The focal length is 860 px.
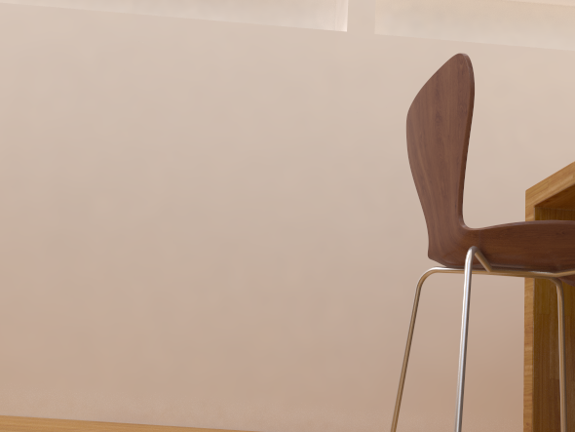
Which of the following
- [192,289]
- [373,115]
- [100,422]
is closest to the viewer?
[100,422]

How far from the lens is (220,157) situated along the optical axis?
255 centimetres

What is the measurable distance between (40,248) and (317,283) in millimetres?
803

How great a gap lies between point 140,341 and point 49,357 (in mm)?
260

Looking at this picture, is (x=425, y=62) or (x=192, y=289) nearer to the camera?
(x=192, y=289)

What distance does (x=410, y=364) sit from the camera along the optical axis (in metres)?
2.50

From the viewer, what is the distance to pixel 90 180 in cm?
249

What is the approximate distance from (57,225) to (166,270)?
0.34m

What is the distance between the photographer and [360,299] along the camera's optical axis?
2515 millimetres

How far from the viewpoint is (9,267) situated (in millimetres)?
2402

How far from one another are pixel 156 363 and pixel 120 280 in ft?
0.85

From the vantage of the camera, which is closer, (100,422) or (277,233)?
(100,422)

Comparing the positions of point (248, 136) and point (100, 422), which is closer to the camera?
point (100, 422)

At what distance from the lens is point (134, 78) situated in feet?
8.42

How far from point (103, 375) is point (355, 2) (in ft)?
4.44

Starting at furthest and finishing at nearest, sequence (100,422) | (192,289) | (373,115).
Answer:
1. (373,115)
2. (192,289)
3. (100,422)

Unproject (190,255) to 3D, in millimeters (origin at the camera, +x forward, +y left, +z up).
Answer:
(2478, 280, -112)

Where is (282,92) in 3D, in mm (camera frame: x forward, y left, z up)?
(2619, 18, 369)

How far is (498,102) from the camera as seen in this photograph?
2.70 metres

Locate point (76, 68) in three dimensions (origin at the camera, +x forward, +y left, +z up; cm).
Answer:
(255, 63, 44)

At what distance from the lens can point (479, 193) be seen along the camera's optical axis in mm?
2631

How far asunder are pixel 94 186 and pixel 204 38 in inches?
22.1

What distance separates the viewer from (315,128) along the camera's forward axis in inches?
103
